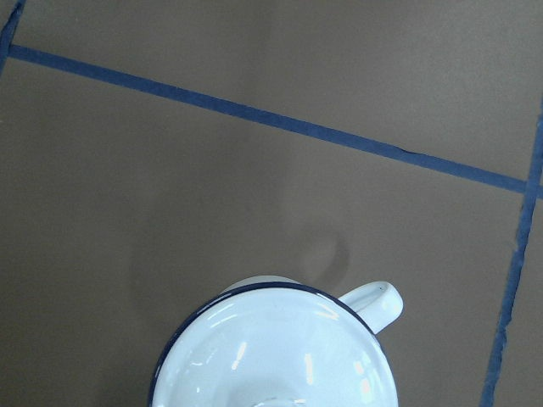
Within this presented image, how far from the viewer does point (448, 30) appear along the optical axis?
292 millimetres

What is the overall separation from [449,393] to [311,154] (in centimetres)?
19.3

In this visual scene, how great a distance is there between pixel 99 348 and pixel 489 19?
367 millimetres

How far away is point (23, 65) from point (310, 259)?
245 millimetres

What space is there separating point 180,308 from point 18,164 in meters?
0.151

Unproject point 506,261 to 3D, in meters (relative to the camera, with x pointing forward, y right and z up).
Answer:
(0.281, 0.169, -0.040)

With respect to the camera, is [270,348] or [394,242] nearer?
[270,348]

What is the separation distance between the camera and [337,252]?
27.7 centimetres

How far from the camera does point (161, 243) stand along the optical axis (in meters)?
0.273

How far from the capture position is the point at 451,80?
0.948ft

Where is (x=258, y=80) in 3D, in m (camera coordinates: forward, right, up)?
(0.283, -0.009, 0.090)

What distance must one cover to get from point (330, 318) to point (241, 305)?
0.039 m

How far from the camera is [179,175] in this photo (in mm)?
276

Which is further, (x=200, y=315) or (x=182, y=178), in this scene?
(x=182, y=178)

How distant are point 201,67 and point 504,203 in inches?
9.43

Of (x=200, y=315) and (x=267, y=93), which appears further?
(x=267, y=93)

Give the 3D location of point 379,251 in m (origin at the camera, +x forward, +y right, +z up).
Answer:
(0.278, 0.076, -0.033)

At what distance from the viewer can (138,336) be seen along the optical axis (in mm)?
268

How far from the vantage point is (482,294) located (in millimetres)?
279

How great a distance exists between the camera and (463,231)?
0.281 m

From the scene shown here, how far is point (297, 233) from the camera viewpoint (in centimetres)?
27.7
